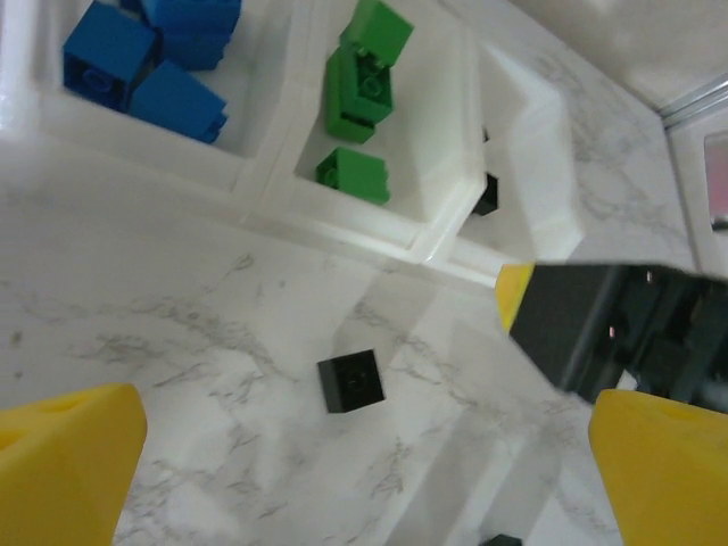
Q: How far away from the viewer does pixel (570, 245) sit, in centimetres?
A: 34.2 cm from the camera.
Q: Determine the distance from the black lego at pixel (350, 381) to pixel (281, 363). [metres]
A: My estimate is 0.043 m.
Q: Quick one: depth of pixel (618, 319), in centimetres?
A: Estimated at 17.8 cm.
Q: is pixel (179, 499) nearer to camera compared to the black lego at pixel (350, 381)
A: yes
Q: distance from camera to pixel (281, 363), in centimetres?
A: 26.6 cm.
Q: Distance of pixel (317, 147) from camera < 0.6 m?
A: yes
